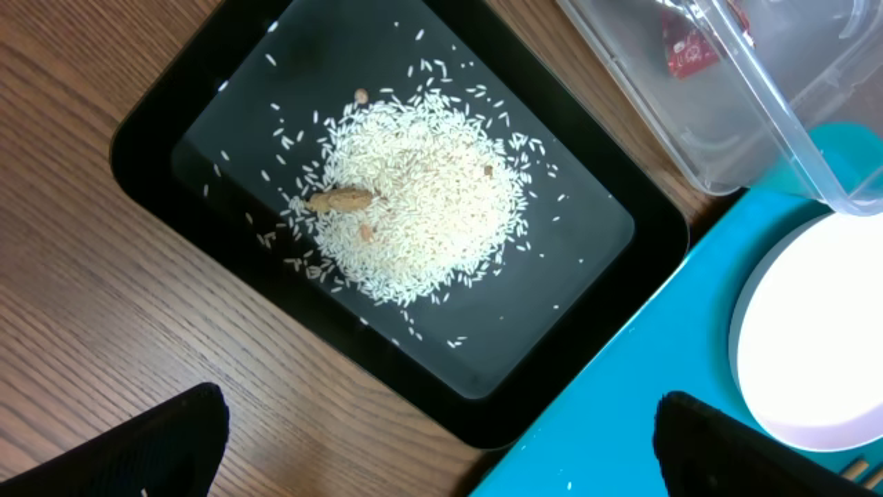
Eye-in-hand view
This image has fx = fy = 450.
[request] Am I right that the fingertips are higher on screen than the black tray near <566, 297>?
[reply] No.
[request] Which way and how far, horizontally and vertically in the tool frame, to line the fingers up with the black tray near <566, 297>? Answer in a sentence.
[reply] Move 8.3 cm right and 8.8 cm down.
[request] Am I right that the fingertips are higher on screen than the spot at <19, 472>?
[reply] Yes.
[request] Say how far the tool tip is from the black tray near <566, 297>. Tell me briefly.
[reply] 22.0 cm away.
